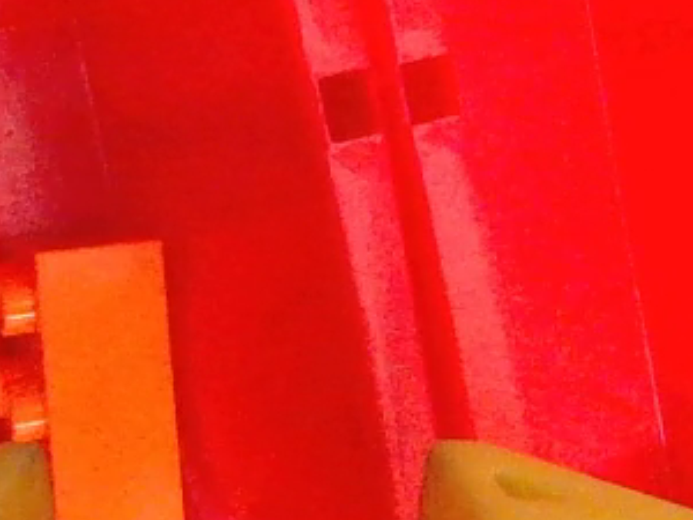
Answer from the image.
point-to-point distance the surface at (629, 234)–the surface at (319, 273) ... 139 mm.
measured depth of the surface at (319, 273) ... 106 mm.
the surface at (287, 435) depth estimate ... 124 mm.
the surface at (629, 234) camera range ... 227 mm.
